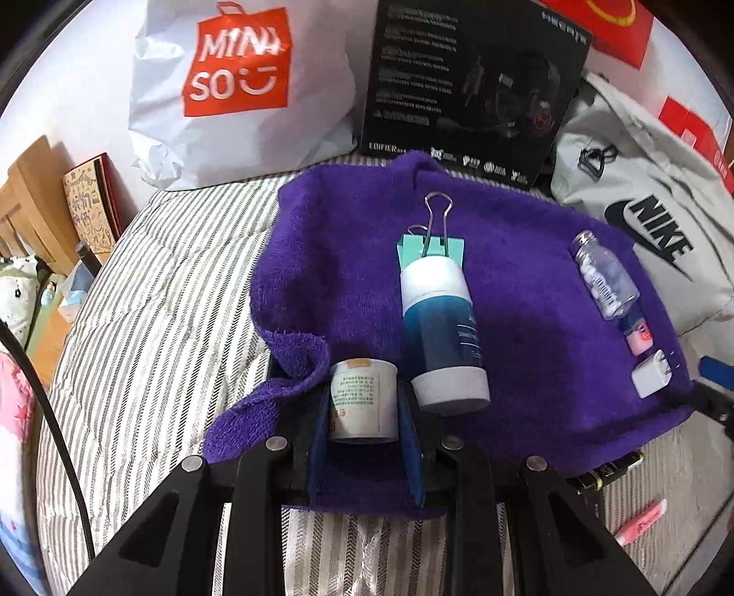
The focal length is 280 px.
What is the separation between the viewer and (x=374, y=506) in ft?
0.34

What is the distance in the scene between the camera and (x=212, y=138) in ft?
0.56

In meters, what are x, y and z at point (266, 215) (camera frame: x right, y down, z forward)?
(-0.078, -0.084, 0.208)

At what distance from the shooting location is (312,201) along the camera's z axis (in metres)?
0.17

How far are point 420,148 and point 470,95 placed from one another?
8.3cm

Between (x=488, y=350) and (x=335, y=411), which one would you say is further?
(x=488, y=350)

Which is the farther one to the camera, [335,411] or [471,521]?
[335,411]

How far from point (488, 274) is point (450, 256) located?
37mm

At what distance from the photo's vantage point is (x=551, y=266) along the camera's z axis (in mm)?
198

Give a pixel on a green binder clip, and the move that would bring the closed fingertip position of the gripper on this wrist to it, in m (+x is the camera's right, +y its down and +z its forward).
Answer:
[431, 245], offset (0.043, -0.080, 0.038)

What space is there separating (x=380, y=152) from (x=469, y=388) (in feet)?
0.85

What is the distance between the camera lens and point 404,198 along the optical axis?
192 millimetres

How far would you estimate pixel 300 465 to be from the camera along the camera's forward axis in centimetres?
7.0

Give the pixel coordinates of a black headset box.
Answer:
[473,83]

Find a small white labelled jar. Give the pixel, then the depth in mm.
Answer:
[363, 397], 106 mm

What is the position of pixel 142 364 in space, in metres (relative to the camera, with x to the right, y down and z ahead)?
(-0.137, 0.028, 0.134)

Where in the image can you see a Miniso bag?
[239, 87]

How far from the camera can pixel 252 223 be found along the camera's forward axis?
20.2 centimetres

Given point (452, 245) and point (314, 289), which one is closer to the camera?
point (314, 289)

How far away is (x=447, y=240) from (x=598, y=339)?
0.483 ft

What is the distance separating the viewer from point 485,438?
0.409 ft

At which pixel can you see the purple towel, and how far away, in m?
[528,298], 0.176 m
